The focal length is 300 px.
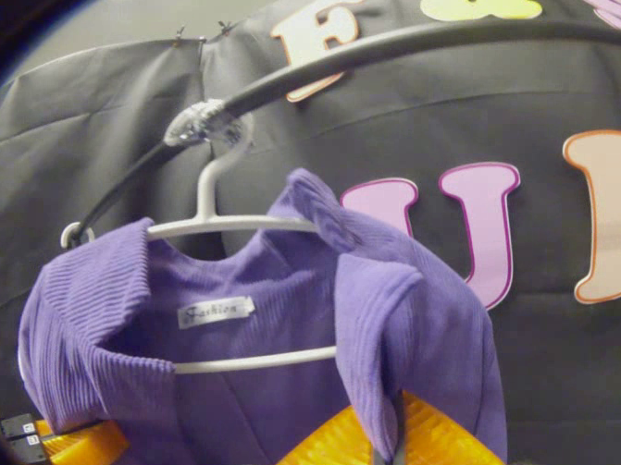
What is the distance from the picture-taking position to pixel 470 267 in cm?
42.3

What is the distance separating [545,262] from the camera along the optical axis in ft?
1.122

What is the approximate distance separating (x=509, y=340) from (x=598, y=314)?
0.564ft

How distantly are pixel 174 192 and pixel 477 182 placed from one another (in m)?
0.537

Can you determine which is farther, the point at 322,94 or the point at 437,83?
the point at 322,94

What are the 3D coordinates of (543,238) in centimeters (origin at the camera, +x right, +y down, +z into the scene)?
(34.2, -0.3, 34.0)

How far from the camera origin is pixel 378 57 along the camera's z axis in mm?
123

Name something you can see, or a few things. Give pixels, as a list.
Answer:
- white hanger (226, 226)
- garment (384, 321)

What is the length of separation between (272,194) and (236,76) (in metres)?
0.378

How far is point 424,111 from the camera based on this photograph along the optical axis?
1.405ft

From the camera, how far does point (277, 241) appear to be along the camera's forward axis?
7.13 inches

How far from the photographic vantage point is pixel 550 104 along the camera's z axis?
0.978 feet

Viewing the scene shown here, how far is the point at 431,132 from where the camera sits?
0.428 m

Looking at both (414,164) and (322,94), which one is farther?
(322,94)

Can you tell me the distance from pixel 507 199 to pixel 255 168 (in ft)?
1.642

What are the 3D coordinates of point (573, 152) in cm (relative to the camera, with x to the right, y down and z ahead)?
(34.3, -14.6, 27.3)

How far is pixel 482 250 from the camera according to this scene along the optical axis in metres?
0.406

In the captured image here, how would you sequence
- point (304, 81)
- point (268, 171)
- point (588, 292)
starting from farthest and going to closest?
point (268, 171)
point (588, 292)
point (304, 81)
